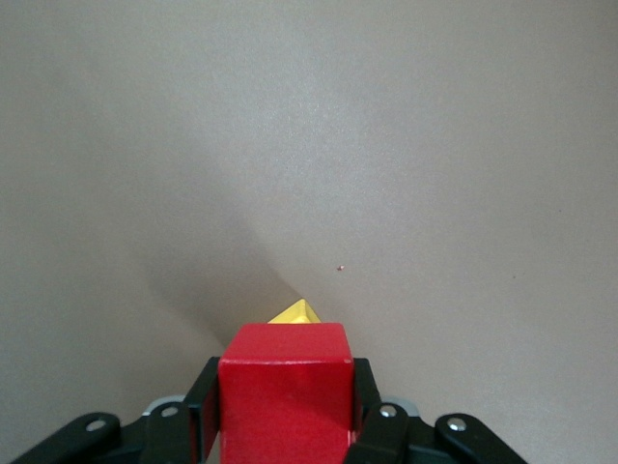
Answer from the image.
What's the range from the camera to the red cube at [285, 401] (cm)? That's 14.0 cm.
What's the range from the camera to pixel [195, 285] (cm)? That's 23.8 cm.
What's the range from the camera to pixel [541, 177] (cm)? That's 24.2 cm.
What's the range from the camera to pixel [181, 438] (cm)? That's 9.9 cm.
